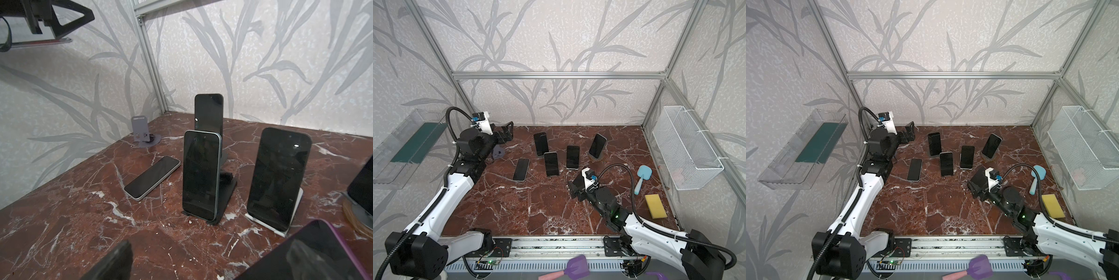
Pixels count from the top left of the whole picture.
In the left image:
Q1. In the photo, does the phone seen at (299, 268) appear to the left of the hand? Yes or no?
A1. no

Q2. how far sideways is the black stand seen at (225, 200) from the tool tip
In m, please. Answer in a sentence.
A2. Taken left-right from the claw, the black stand seen at (225, 200) is located 0.038 m to the right.

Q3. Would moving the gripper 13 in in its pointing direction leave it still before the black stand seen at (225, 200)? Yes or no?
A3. no

